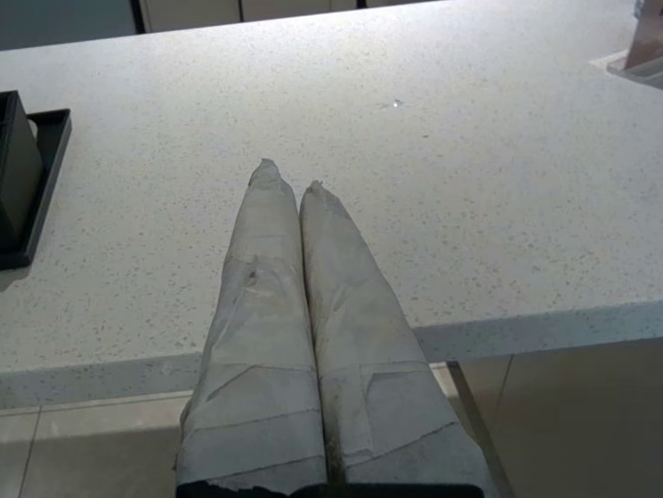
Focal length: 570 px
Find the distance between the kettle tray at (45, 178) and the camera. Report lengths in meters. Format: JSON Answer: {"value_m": 0.471}
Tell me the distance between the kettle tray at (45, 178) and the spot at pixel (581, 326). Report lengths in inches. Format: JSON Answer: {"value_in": 16.9}
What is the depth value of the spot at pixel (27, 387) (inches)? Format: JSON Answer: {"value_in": 13.2}
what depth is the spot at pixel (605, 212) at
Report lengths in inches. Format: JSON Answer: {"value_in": 17.1}
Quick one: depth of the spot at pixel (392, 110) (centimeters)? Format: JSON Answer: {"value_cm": 55.7}
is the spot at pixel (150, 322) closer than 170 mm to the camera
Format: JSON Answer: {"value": false}
